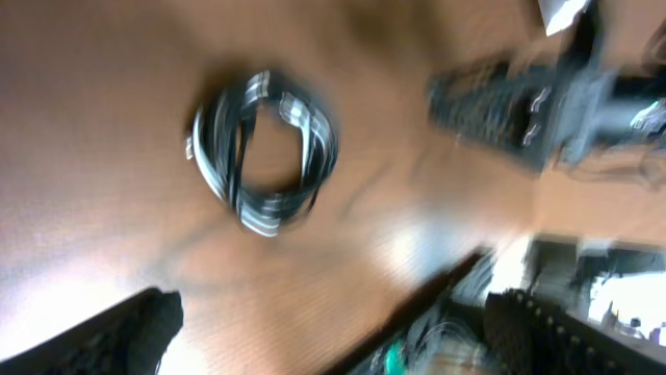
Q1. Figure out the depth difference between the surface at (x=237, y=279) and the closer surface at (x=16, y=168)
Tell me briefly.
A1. I'd say 9.8 cm.

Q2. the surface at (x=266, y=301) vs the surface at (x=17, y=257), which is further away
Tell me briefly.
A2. The surface at (x=266, y=301) lies farther out.

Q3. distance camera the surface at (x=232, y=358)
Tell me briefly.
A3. It's roughly 28.1 cm from the lens.

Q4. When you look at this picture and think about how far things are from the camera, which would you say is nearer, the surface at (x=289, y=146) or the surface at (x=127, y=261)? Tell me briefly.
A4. the surface at (x=127, y=261)

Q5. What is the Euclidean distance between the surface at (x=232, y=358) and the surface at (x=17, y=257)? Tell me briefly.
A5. approx 16.7 cm

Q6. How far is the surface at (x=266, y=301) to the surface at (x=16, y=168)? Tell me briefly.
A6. Estimated: 20.0 cm.

